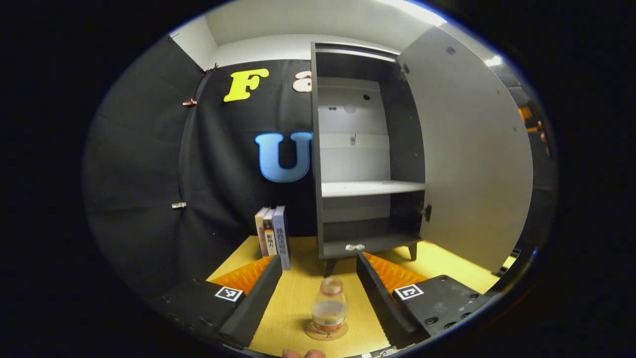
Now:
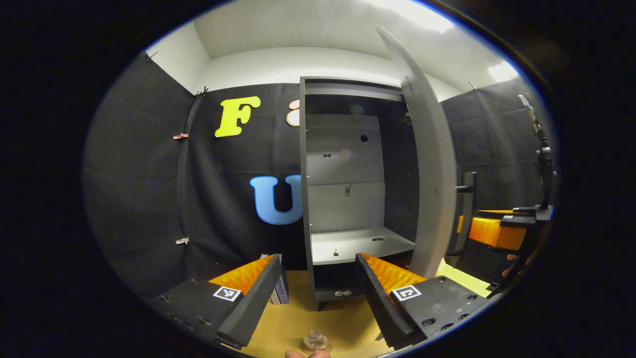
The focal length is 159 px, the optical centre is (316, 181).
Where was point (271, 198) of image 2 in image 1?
[275, 154]
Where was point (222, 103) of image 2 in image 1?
[232, 75]
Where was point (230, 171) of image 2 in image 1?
[236, 130]
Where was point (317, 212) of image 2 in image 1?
[323, 161]
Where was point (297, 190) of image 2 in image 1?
[302, 146]
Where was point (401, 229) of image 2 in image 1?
[408, 174]
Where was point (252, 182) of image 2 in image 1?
[258, 139]
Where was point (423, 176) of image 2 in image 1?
[423, 114]
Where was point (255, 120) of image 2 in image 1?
[263, 86]
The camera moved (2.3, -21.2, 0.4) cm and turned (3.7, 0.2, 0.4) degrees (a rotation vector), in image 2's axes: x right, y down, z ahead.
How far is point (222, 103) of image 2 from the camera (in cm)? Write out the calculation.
Same point in image 1: (232, 75)
Lens distortion: too large to triangulate
Depth: about 79.8 cm
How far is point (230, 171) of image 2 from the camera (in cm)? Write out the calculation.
Same point in image 1: (236, 130)
Lens distortion: too large to triangulate
Depth: about 80.9 cm
